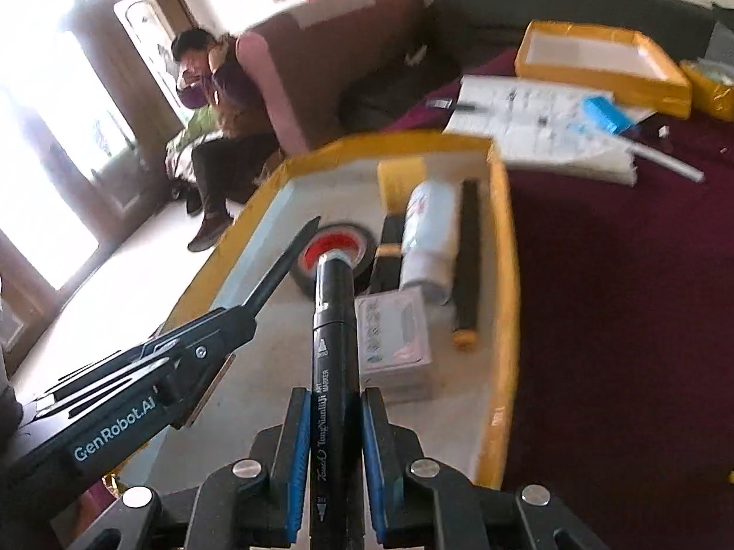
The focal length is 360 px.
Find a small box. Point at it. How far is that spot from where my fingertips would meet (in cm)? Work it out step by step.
Where the fingertips would meet: pixel (340, 402), depth ≈ 12.9 cm
Small box: pixel (395, 355), depth ≈ 15.5 cm
Ahead = object depth - fingertip depth = 15.5 - 12.9 = 2.6 cm
Right of the fingertips ≈ 2.4 cm
Down from the fingertips ≈ -1.4 cm
Distance = √(ahead² + right² + down²) = √(2.6² + 2.4² + (-1.4)²) = 3.8 cm
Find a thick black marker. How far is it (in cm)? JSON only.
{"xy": [336, 530], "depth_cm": 8.9}
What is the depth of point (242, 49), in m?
1.022
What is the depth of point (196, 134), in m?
2.036
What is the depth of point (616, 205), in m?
0.203
